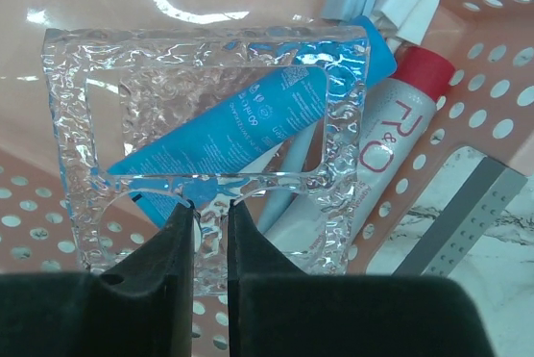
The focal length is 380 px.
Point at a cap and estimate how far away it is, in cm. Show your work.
Pixel: (424, 69)
Edges: (402, 58), (449, 85)
Size in the image = sqrt((449 - 402)^2 + (85 - 58)^2) = 54 px
True size: about 2.6 cm
Depth = focal length * true size / size in the image = 380 * 2.6 / 54 = 18.3 cm
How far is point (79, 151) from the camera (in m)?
0.124
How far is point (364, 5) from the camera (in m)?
0.174
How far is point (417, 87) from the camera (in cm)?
17.9
